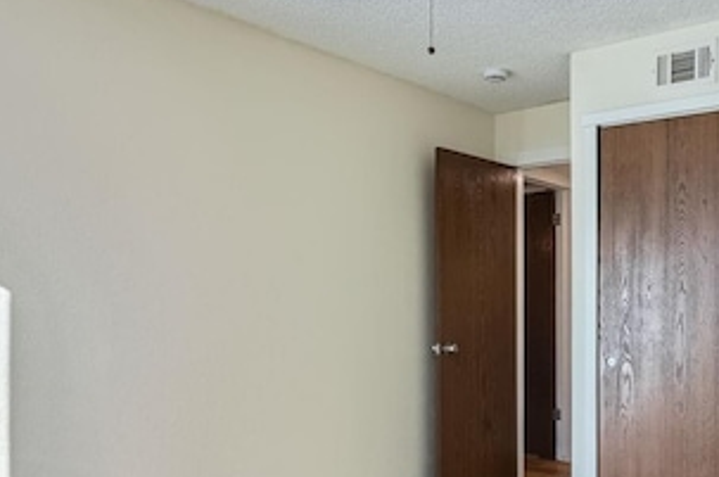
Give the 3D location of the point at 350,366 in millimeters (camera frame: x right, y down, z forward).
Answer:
(-37, 682, 3899)

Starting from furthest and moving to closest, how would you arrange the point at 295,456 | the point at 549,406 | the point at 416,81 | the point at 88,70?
1. the point at 549,406
2. the point at 416,81
3. the point at 295,456
4. the point at 88,70

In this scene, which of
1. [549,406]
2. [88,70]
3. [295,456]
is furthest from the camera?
[549,406]

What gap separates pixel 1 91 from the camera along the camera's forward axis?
2.85 m

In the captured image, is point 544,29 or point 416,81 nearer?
point 544,29

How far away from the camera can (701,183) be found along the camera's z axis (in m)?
3.18

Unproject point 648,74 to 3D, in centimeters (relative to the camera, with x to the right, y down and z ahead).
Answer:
(138, -78, 339)

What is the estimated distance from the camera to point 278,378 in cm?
357

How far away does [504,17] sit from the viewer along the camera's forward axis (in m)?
3.28

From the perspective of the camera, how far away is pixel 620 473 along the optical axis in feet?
11.0

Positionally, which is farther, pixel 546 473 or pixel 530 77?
pixel 546 473

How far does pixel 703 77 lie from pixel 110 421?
290 cm

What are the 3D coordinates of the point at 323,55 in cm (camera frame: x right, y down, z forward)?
(-16, -92, 391)

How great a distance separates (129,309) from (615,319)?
217 centimetres

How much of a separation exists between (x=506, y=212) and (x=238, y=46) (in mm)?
1988

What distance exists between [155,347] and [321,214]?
1.09 metres

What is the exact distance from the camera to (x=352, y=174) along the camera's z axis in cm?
400

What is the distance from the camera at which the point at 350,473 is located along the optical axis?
12.6 ft

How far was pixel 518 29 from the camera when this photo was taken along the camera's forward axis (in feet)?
11.2

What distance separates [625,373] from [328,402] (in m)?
1.50

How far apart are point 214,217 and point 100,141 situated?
555 mm

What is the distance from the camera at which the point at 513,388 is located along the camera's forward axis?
4609 millimetres

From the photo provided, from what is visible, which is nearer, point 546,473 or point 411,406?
point 411,406
